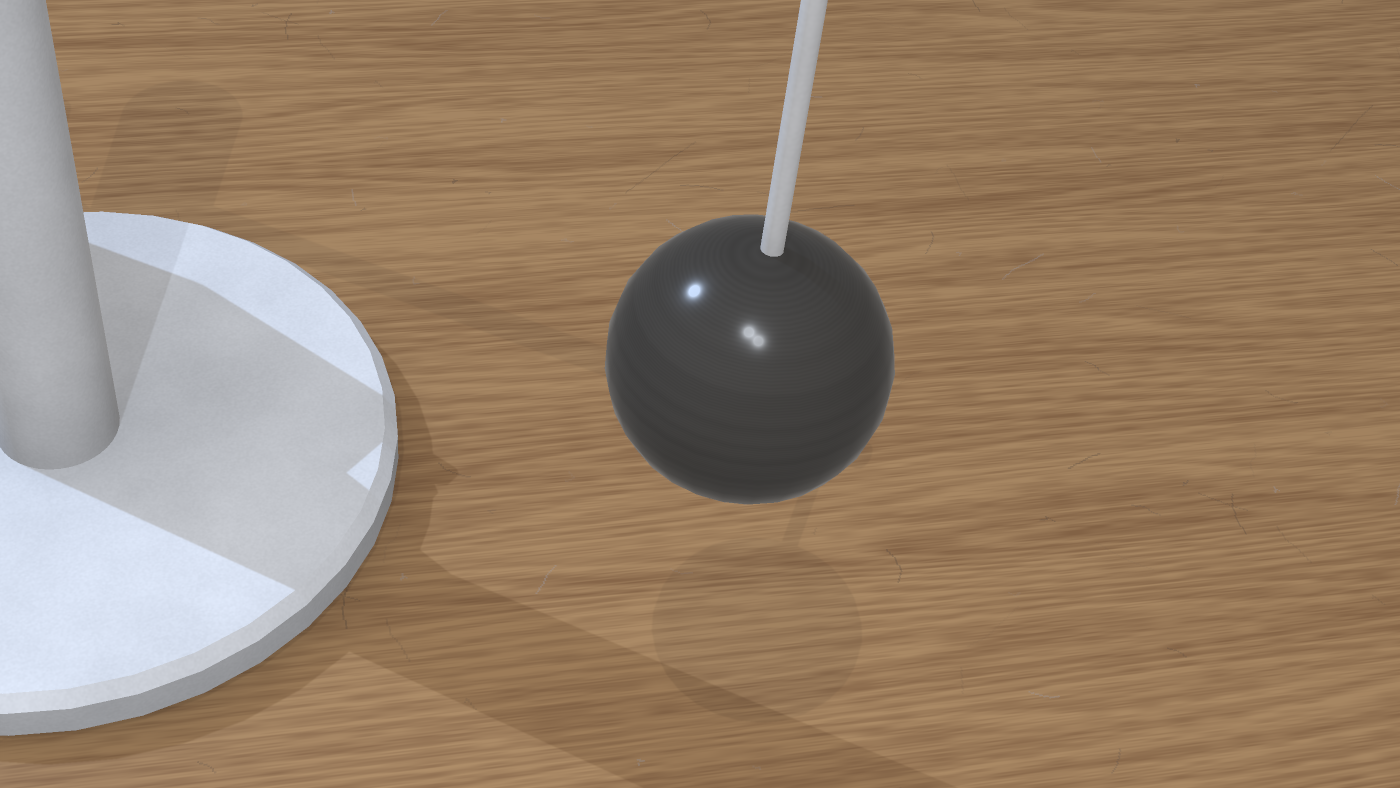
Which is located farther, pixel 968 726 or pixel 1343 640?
pixel 1343 640

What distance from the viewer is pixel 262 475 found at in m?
0.441

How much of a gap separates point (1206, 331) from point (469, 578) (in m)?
0.220

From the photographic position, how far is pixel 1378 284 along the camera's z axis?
550 millimetres

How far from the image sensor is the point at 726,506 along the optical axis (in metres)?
0.467

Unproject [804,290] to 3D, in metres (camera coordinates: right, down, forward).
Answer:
(0.014, -0.014, 0.264)

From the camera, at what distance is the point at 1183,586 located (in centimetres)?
46.4

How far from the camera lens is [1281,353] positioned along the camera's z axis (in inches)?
20.69

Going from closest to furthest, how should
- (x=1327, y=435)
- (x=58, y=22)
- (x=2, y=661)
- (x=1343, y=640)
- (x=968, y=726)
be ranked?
(x=2, y=661) < (x=968, y=726) < (x=1343, y=640) < (x=1327, y=435) < (x=58, y=22)

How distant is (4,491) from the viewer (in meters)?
0.431

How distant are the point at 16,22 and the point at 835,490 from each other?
0.221m

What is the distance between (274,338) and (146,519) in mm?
63

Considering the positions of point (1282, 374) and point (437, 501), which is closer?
point (437, 501)

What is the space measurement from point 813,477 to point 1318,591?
240 millimetres

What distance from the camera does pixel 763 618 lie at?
1.459ft

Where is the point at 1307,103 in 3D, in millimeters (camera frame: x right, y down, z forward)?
(194, -93, 608)

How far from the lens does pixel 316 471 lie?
44.4 centimetres

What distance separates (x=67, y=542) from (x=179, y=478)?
2.9 cm

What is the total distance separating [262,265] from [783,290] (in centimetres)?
25.9

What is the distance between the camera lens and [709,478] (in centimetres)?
27.1

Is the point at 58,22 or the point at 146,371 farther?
the point at 58,22

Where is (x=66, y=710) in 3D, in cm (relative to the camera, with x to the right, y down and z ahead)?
(-13.2, 6.6, 39.7)

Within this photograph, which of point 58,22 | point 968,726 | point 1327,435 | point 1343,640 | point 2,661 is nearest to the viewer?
point 2,661
